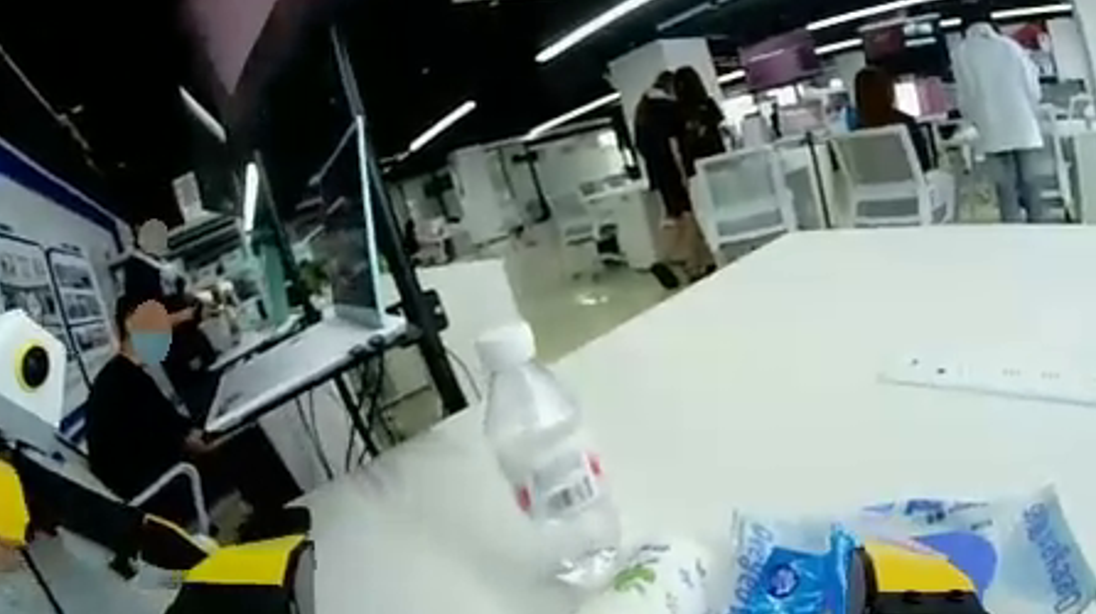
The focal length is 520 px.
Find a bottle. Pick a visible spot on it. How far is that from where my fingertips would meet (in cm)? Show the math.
Where the fingertips would meet: at (617, 534), depth: about 12.8 cm
Bottle: at (546, 460), depth: about 28.6 cm
Forward = object depth - fingertip depth = 28.6 - 12.8 = 15.8 cm
Right of the fingertips: about -2.7 cm
Down from the fingertips: about 2.2 cm
Distance = sqrt(forward^2 + right^2 + down^2) = sqrt(15.8^2 + (-2.7)^2 + 2.2^2) = 16.2 cm
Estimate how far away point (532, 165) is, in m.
5.292
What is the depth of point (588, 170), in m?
5.403
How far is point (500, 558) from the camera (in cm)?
36.2
